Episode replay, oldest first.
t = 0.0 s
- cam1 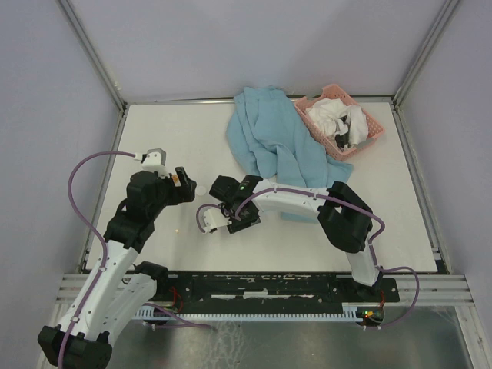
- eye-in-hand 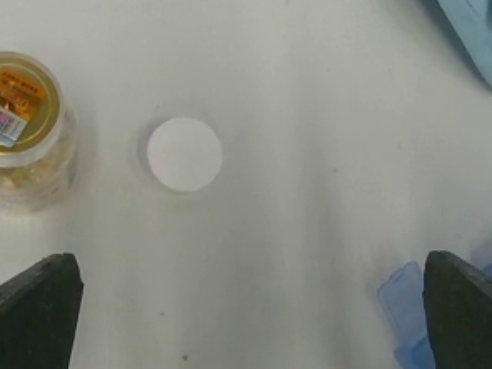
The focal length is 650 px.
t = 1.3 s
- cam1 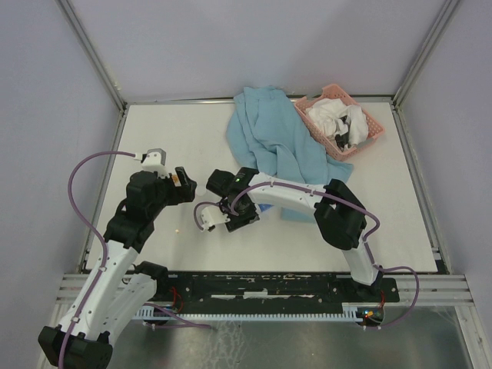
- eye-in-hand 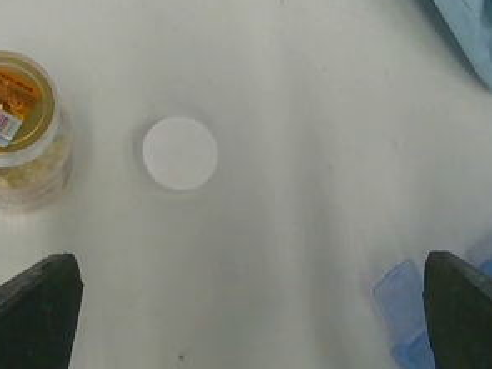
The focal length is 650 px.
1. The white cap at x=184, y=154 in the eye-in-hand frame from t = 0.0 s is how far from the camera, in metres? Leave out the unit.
0.340
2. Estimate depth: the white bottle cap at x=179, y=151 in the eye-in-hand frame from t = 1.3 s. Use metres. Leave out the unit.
0.340
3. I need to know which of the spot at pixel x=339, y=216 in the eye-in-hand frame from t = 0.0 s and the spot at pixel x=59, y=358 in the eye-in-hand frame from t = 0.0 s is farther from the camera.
spot at pixel x=339, y=216 in the eye-in-hand frame from t = 0.0 s
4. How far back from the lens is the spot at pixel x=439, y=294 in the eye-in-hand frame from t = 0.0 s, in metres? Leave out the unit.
0.134
